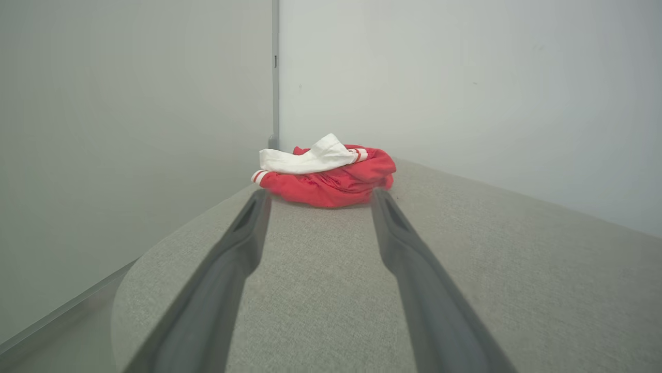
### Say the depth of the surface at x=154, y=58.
52.9 centimetres.

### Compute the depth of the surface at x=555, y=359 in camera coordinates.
19.9 centimetres.

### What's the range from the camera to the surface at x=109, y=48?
That's 45.1 centimetres.

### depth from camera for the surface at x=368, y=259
Roughly 28.8 centimetres.

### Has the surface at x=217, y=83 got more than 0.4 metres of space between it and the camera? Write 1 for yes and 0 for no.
1

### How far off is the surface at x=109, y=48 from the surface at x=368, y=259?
Somewhere around 58.9 centimetres.

